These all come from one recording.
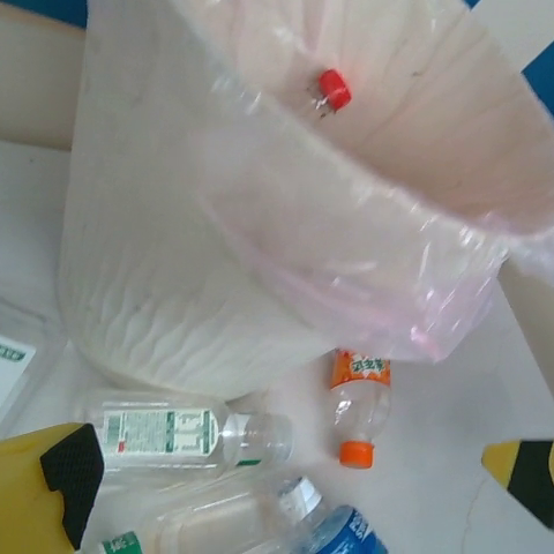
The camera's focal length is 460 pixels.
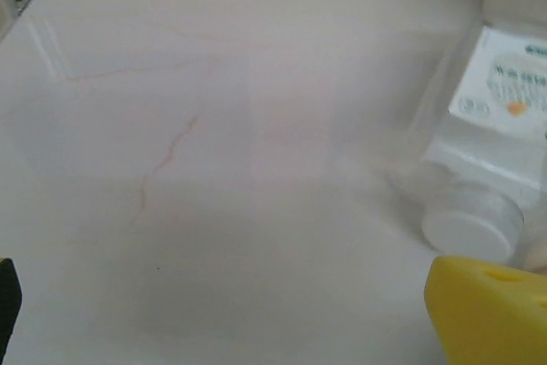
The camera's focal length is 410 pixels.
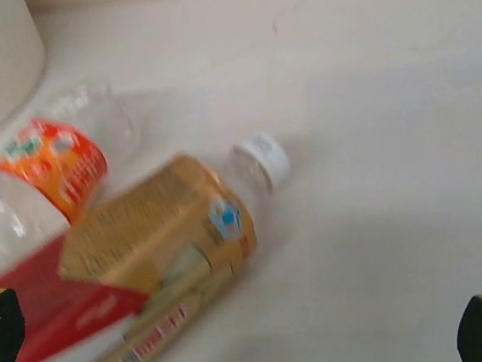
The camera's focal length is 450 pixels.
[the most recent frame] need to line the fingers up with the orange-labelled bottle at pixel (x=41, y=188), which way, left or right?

Left

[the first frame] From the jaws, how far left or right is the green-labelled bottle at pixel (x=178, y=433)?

Left by 9.6cm

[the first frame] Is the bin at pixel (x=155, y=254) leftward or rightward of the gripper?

Left

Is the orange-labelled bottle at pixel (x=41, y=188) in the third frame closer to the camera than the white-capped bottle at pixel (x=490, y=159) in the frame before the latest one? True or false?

False

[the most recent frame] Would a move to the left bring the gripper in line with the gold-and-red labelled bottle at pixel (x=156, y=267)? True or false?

True

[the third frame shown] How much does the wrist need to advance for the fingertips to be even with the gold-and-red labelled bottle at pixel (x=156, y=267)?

7.4cm

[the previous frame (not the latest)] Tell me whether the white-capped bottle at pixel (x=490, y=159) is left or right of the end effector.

Right

